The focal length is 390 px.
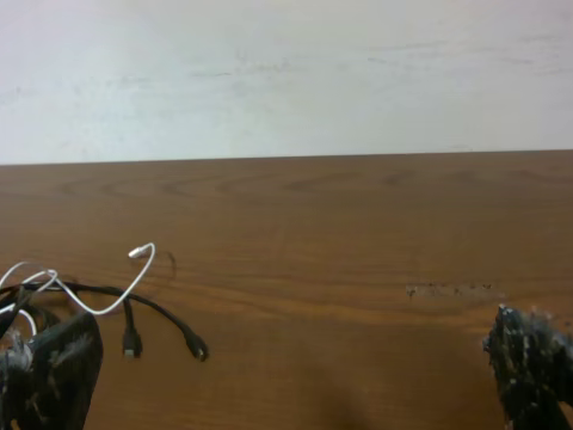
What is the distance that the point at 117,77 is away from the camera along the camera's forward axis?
624 millimetres

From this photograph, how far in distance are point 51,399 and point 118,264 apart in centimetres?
38.3

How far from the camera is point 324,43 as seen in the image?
528 mm

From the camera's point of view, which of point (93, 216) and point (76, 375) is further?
point (93, 216)

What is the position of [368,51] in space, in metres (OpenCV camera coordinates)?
(0.111, -0.221, 0.521)

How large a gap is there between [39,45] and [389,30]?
55.2cm

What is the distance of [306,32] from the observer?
1.726 feet

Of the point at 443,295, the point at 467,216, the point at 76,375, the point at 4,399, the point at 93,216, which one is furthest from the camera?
the point at 93,216

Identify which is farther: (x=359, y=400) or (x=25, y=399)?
(x=359, y=400)

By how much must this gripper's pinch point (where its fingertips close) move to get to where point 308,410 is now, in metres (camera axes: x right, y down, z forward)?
(0.015, 0.098, 0.168)

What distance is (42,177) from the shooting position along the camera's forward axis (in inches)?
27.67

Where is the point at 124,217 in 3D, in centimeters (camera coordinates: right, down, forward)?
(-22.0, 0.4, 52.6)

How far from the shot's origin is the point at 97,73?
628mm

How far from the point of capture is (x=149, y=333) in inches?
13.42

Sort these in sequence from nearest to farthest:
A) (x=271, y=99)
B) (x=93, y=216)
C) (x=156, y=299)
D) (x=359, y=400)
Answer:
1. (x=359, y=400)
2. (x=156, y=299)
3. (x=93, y=216)
4. (x=271, y=99)

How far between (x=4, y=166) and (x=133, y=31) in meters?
0.432

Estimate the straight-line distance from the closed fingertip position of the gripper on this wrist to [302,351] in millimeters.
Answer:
221

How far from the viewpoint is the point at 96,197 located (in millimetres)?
595

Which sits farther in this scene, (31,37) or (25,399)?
(31,37)

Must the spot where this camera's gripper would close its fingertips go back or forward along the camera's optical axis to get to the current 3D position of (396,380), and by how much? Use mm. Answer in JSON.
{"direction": "forward", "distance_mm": 177}

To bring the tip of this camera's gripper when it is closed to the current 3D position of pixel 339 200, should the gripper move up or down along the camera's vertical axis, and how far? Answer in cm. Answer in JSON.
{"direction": "up", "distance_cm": 5.3}

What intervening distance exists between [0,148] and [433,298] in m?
0.838

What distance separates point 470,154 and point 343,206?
0.219m

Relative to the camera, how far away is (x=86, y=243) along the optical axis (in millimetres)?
485

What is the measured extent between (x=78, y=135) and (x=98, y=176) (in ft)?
0.331

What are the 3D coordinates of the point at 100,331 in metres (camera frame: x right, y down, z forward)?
(-0.169, 0.106, 0.352)

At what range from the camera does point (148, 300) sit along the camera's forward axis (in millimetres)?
375
